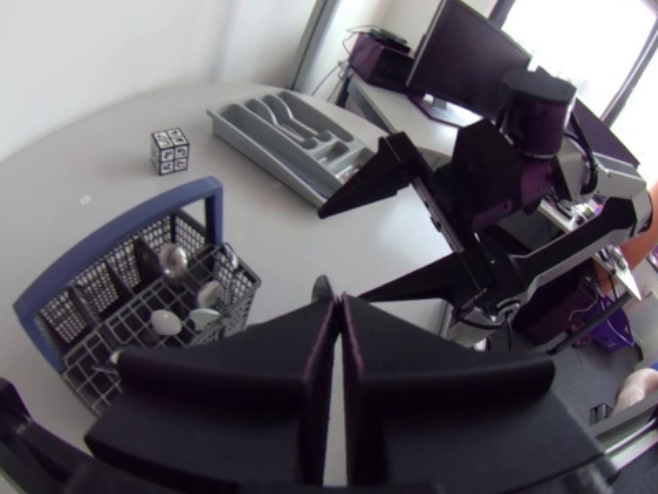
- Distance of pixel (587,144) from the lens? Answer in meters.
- 0.189 m.
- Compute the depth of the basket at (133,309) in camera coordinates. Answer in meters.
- 0.242 m.
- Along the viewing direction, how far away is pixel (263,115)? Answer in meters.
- 0.708 m.
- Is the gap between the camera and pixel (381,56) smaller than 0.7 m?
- No.
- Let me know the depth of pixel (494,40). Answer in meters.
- 1.021 m.
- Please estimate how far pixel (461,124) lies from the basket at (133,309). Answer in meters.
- 1.562 m.
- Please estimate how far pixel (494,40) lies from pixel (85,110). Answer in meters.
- 1.548 m.
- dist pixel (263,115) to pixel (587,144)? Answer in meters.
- 0.689 m.
